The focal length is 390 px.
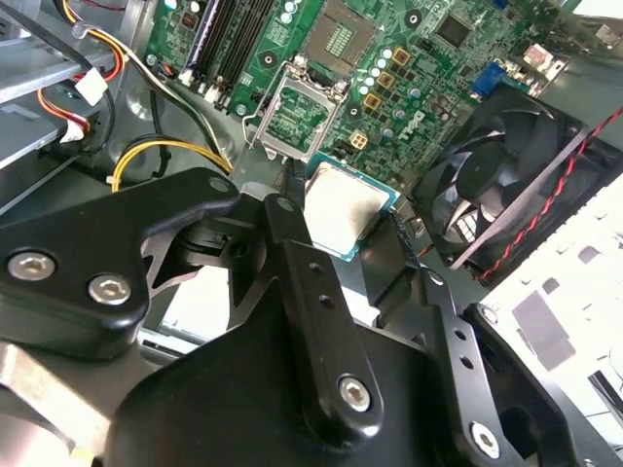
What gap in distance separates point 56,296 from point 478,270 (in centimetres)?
19.6

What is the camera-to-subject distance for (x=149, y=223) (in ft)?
0.273

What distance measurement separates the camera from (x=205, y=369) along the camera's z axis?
0.063 m

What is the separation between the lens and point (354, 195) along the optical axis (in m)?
0.147

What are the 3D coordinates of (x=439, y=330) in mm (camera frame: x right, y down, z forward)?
(31, 24, 93)

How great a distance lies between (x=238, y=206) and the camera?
11.1cm

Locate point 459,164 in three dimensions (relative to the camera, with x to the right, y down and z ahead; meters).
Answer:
(0.102, -0.046, 0.263)

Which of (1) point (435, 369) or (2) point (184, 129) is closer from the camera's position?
(1) point (435, 369)

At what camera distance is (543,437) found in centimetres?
8.5

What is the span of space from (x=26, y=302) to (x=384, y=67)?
27.7 cm

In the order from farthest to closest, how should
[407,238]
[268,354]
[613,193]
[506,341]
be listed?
[613,193], [407,238], [506,341], [268,354]

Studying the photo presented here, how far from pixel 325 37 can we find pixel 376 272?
0.658 ft

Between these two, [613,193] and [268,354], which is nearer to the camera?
[268,354]

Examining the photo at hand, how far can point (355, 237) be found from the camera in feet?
0.517

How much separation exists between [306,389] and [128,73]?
1.008ft

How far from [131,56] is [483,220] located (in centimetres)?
25.5

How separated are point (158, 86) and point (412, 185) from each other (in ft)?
0.672

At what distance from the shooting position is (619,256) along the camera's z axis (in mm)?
388

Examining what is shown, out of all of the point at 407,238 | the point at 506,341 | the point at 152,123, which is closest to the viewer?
the point at 506,341

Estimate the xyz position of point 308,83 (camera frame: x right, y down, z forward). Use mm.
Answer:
(-2, -110, 285)

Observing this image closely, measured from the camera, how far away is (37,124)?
0.243 meters

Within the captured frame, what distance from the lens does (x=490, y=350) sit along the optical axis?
105 millimetres

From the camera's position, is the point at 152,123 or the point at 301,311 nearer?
the point at 301,311
